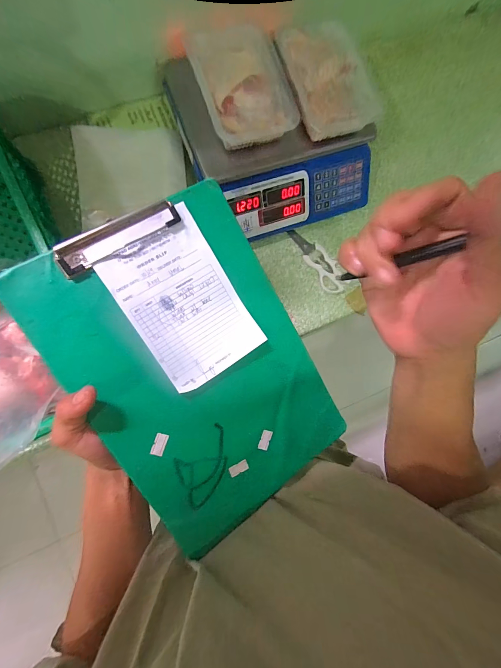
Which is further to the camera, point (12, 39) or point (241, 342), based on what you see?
point (12, 39)

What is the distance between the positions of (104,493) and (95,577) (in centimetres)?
7.9

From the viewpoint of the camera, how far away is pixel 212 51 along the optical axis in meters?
0.471

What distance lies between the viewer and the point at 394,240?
7.92 inches

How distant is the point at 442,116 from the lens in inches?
28.69

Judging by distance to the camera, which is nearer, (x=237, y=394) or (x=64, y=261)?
(x=64, y=261)

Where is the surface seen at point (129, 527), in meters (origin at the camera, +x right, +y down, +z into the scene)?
(-0.125, 0.201, 0.311)

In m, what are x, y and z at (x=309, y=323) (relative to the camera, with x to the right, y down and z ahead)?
(0.123, -0.021, 0.620)

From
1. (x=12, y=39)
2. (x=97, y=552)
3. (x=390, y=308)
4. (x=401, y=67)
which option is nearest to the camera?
(x=390, y=308)

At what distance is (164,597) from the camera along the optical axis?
26.3 centimetres

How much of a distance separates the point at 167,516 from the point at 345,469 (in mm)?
198

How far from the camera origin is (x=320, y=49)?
1.623 ft

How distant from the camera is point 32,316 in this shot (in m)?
0.256

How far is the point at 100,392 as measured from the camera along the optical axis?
281 millimetres

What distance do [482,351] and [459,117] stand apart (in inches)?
51.94

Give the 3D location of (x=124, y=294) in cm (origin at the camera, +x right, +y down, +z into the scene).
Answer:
(-11.9, -3.7, 28.4)

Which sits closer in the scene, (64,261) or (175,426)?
(64,261)

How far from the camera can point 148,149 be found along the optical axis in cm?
60.0

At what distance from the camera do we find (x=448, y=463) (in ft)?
0.954

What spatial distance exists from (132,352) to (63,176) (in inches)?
20.10

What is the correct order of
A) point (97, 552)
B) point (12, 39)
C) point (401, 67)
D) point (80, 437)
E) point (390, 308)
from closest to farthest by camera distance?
1. point (390, 308)
2. point (80, 437)
3. point (97, 552)
4. point (12, 39)
5. point (401, 67)

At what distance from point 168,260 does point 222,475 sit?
0.230 m

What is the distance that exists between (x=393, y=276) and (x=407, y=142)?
0.693 m
